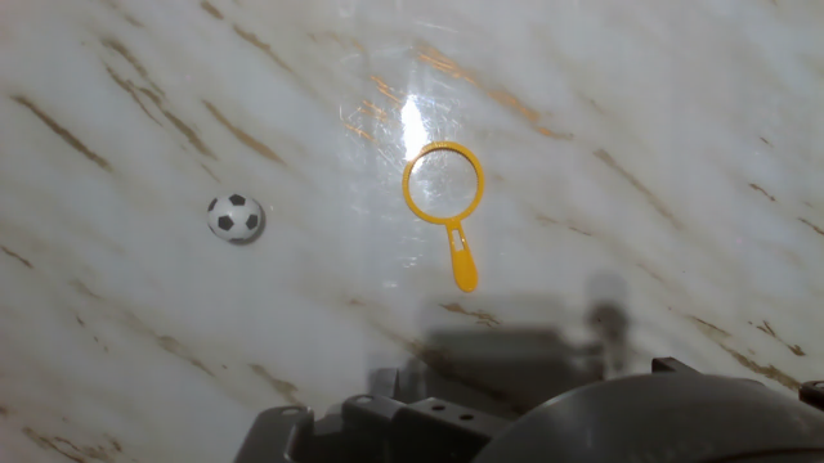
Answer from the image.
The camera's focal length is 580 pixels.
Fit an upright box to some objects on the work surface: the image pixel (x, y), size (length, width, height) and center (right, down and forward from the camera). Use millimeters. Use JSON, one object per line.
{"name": "small soccer ball", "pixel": [232, 217], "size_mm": [33, 32, 34], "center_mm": [-122, -10, 412]}

